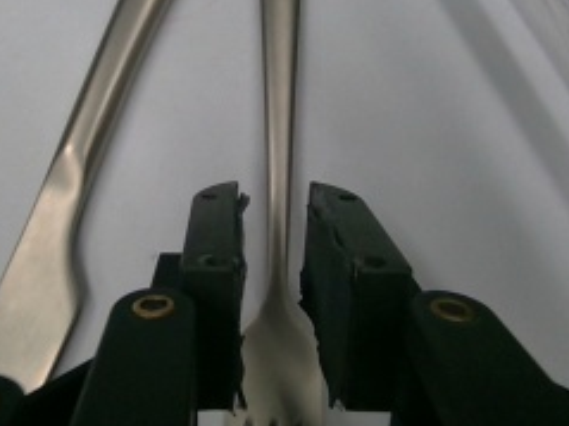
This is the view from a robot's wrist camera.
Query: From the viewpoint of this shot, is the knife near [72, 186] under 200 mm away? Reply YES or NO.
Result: YES
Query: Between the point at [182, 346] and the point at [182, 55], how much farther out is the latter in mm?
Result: 72
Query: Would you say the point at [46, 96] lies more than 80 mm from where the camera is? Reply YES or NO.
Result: YES
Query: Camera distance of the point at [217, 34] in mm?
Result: 136
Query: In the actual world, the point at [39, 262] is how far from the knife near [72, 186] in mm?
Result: 21
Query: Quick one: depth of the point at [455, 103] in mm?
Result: 139
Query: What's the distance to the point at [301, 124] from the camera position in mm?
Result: 135
